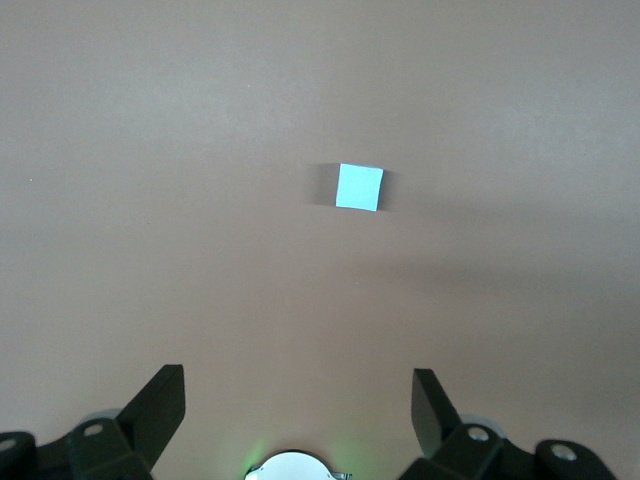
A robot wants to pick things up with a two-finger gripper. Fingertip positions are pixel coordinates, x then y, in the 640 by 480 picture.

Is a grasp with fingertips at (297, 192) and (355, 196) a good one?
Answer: No

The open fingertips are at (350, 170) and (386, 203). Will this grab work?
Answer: No

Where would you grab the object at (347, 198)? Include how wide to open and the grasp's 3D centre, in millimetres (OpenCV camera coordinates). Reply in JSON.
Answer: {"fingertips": [[331, 182], [384, 189]], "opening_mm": 78, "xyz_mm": [51, -85, 569]}

